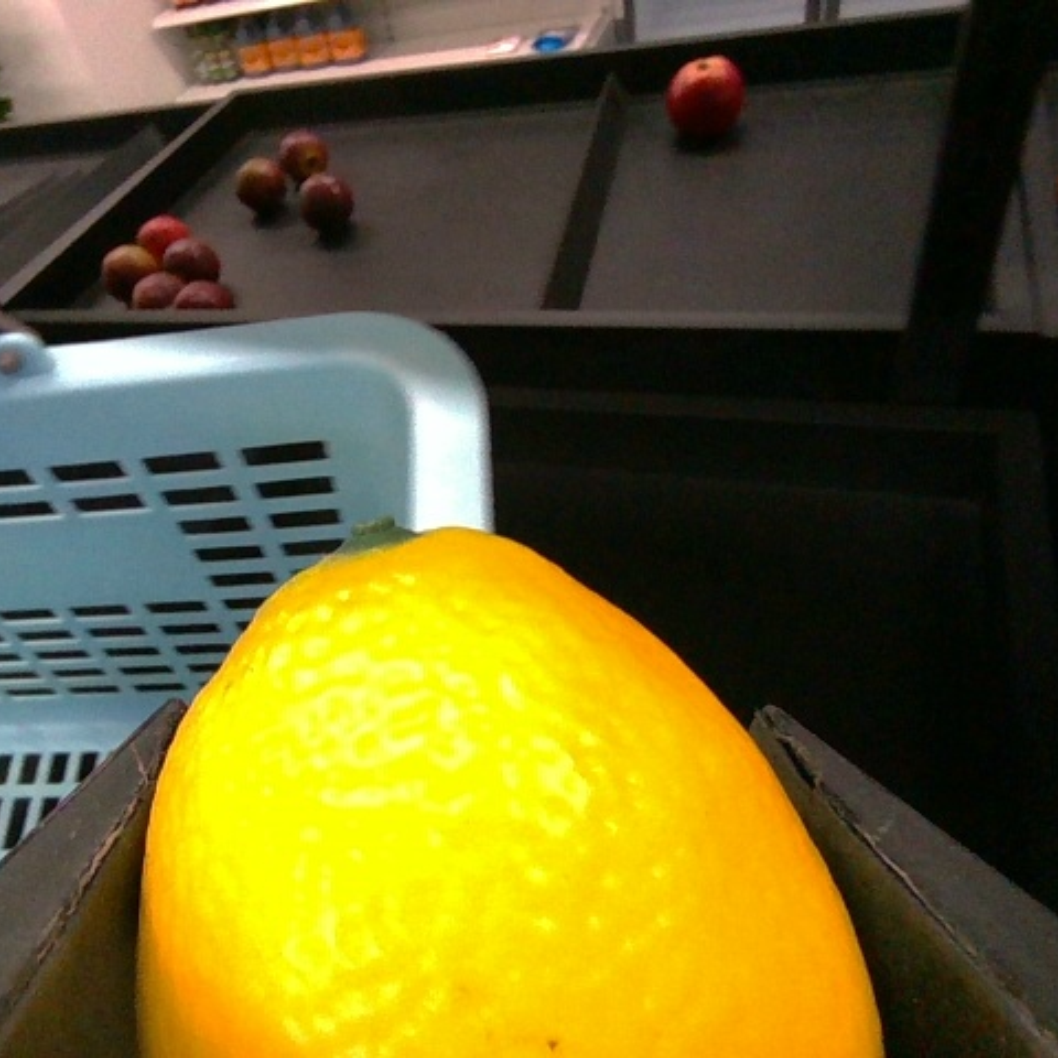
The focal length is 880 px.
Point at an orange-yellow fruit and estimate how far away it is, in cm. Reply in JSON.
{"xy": [461, 821], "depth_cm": 6.5}
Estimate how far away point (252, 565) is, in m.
0.285
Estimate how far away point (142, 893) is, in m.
0.074
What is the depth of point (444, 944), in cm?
6.2
